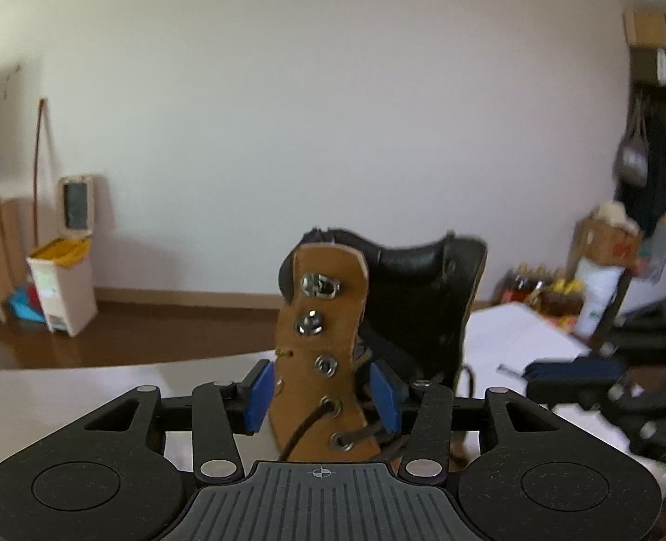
- Please report the distance between the lens and the point at (x=314, y=423).
- Depth: 0.15 m.
- I want to know how far the point at (x=117, y=232) is from the camera.
- Estimated at 1.38 m.
- Quick one: depth of the point at (x=292, y=99)?
- Its depth is about 1.31 m.
- What is the depth value of the point at (x=223, y=336)?
- Around 1.46 m.
- What is the Euclidean distance between the point at (x=223, y=336) and the point at (x=253, y=186)?
- They're about 0.67 m apart.
- Along the viewing direction, how far away is the point at (x=79, y=163)?
- The depth is 1.21 m.
- How far would I have to move to get from the point at (x=94, y=197) to the point at (x=79, y=163) in a straight line?
- Estimated: 0.19 m.
